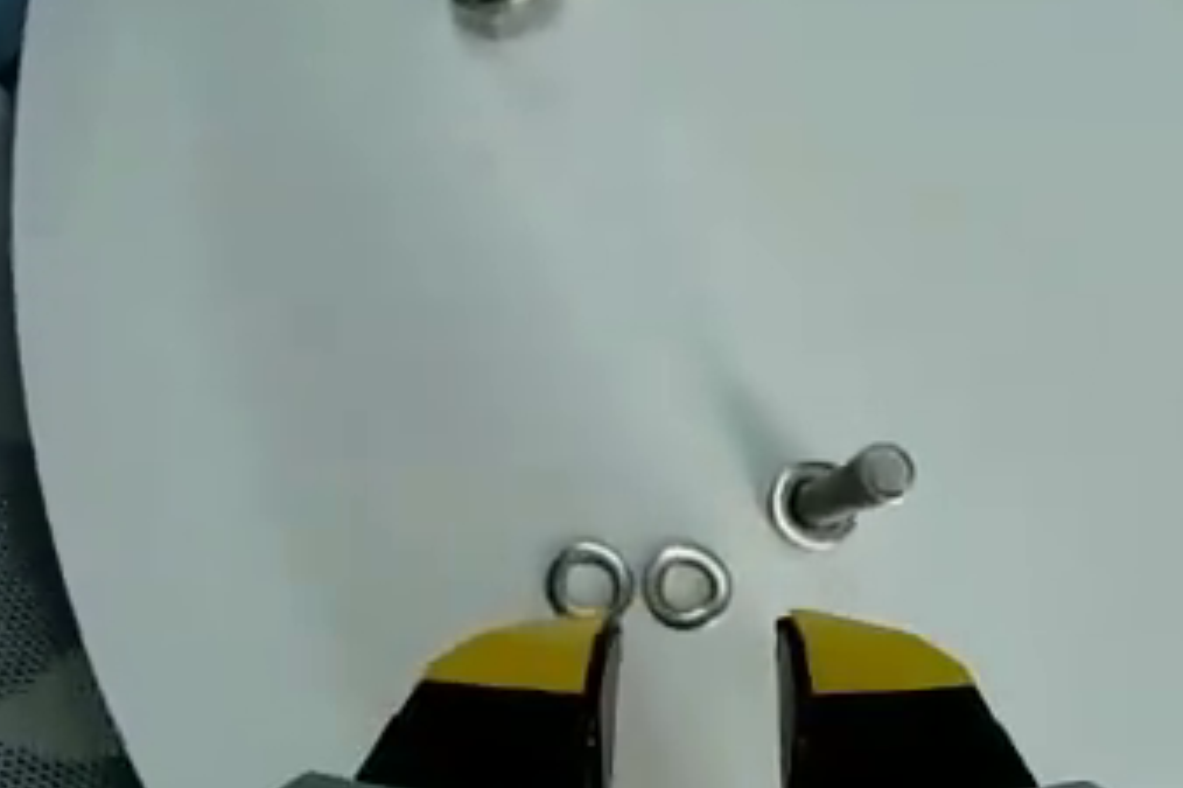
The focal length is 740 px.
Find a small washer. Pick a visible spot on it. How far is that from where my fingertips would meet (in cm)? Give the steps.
Where the fingertips would meet: at (733, 594), depth ≈ 12.8 cm
Small washer: at (680, 558), depth ≈ 15.8 cm
Forward = object depth - fingertip depth = 15.8 - 12.8 = 3.0 cm
Right of the fingertips ≈ -0.9 cm
Down from the fingertips ≈ 0.4 cm
Straight-line distance = sqrt(forward^2 + right^2 + down^2) = sqrt(3.0^2 + (-0.9)^2 + 0.4^2) = 3.2 cm
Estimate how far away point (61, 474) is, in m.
0.155
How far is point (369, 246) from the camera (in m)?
0.184
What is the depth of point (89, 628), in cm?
13.9
